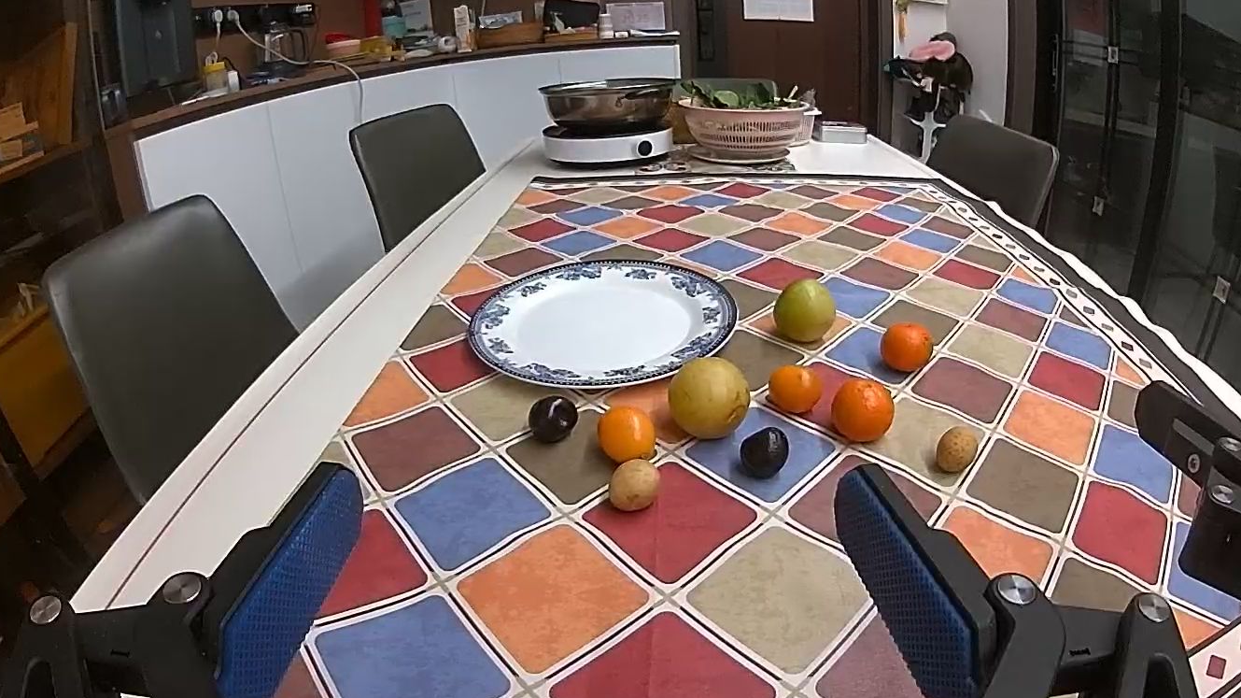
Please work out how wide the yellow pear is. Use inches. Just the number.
1.9

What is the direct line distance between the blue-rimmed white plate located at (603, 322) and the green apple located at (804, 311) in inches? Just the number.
6.5

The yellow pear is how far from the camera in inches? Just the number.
12.5

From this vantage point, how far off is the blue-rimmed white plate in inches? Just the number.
18.8

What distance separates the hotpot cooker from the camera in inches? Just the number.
39.9

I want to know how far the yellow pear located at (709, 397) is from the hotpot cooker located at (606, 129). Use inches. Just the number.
31.2

